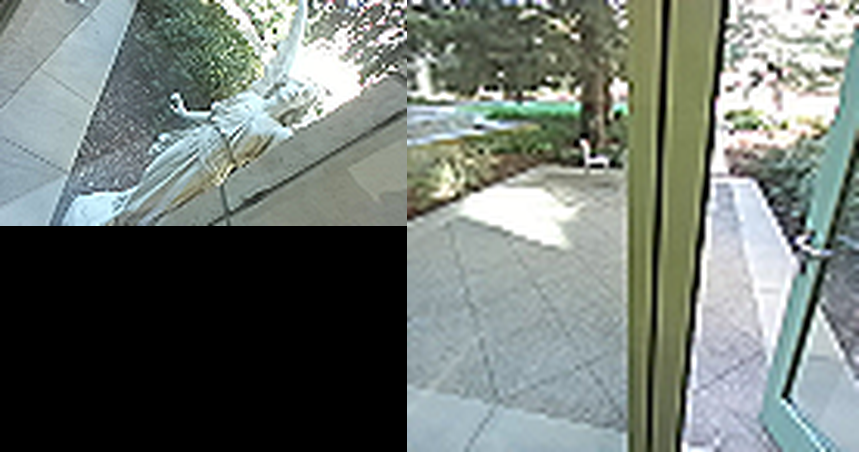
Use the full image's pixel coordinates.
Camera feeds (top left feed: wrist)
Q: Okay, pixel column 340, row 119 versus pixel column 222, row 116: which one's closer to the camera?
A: Pixel column 340, row 119.
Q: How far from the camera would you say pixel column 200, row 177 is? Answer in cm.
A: 99.9 centimeters.
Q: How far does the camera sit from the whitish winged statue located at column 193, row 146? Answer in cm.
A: 108.9 centimeters.
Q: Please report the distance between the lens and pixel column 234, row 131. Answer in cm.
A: 110.9 centimeters.
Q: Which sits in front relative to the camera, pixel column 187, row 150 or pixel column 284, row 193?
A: Pixel column 284, row 193.
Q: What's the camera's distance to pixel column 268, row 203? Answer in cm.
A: 49.9 centimeters.
